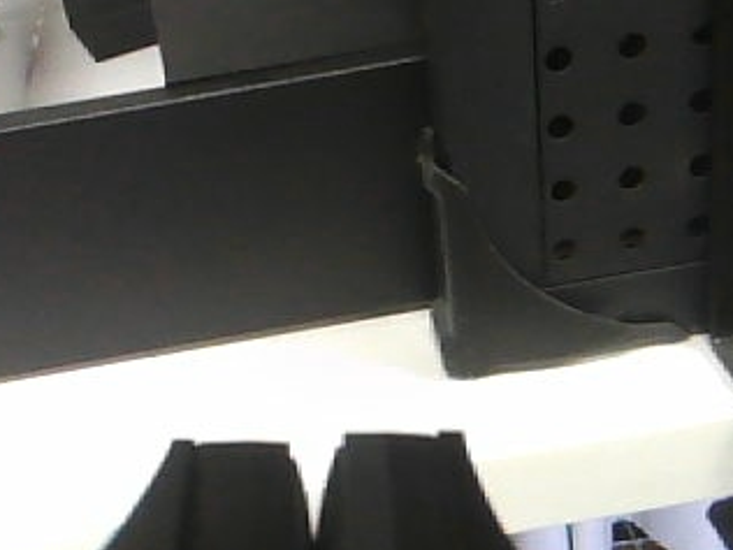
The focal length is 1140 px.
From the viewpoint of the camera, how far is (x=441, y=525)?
0.312 feet

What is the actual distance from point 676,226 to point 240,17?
0.381 feet

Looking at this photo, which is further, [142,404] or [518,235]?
[142,404]

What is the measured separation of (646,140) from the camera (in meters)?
0.260

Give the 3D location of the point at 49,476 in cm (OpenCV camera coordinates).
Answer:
(-7.7, 4.9, 28.0)

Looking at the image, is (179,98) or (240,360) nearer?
(179,98)

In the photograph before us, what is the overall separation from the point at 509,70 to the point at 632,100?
1.14 inches

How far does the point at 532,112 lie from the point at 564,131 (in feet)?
0.036

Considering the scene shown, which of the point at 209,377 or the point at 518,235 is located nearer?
the point at 518,235

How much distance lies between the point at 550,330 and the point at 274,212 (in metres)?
0.075

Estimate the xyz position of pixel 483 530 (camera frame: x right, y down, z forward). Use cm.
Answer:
(1.0, 2.1, 9.6)

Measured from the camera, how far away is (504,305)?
27.7 cm

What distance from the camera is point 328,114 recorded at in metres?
0.280

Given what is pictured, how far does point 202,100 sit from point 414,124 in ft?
0.172

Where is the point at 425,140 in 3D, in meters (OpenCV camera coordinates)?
(0.014, -0.031, 0.267)

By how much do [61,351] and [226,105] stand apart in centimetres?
8.4

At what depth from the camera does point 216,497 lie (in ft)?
0.326

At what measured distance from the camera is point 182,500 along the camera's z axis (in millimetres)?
98

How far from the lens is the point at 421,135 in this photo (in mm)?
285

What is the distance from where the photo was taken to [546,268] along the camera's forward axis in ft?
0.897

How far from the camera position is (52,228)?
0.939 ft
